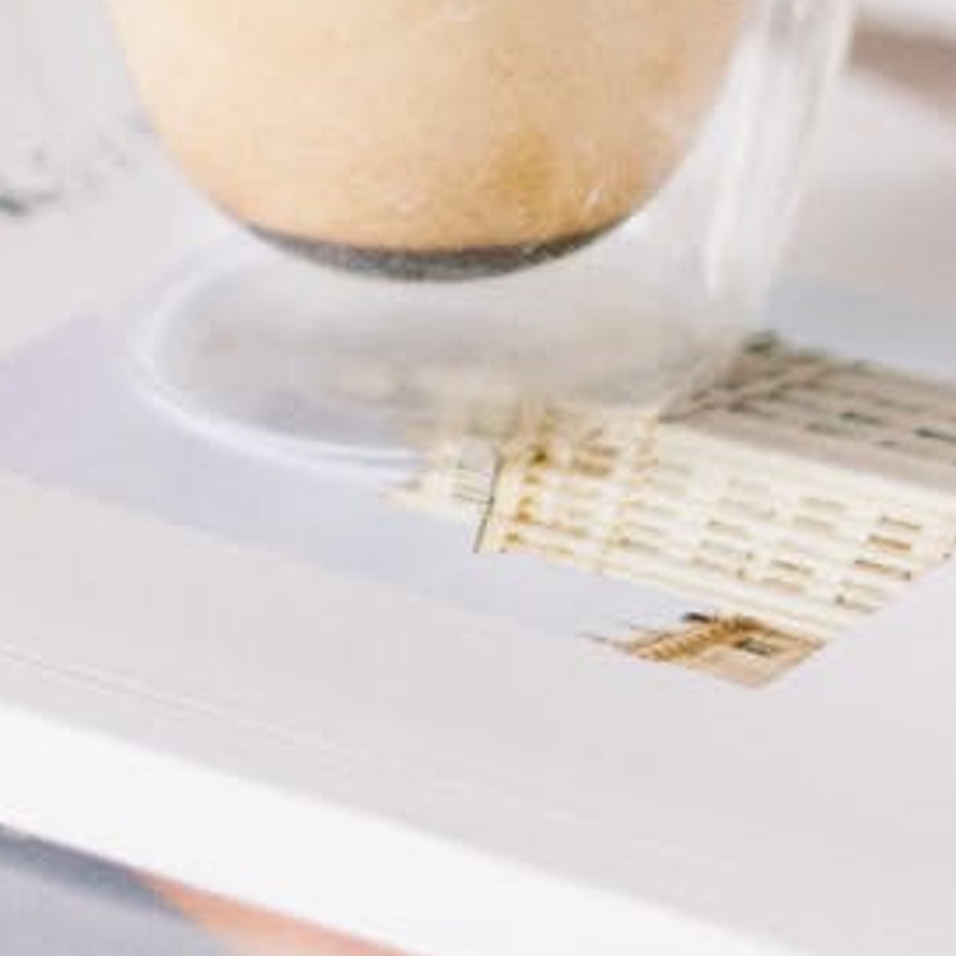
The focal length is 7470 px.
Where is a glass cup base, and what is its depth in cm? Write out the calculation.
Location: (397, 348)
Opposite edges: (138, 348), (719, 348)
Span in pixels = 719 - 138 = 581 px
True span ≈ 5.1 cm
Depth = focal length * true span / span in pixels = 7470 * 5.1 / 581 = 65.6 cm
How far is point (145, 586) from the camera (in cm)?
60.2
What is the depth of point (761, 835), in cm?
56.1
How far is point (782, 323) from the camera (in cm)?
65.9
